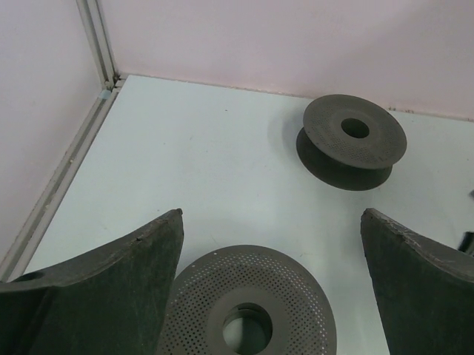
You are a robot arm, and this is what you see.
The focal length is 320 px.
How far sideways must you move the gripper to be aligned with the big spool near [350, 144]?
Right: 13.4 cm.
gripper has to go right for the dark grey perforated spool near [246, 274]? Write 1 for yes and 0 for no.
0
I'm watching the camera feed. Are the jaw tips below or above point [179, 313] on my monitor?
Above.
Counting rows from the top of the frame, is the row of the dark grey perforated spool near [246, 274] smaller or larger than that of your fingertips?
Larger.
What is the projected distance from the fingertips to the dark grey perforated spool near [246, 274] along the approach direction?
7.7 cm.
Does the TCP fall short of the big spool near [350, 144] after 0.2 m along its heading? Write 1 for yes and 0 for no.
1
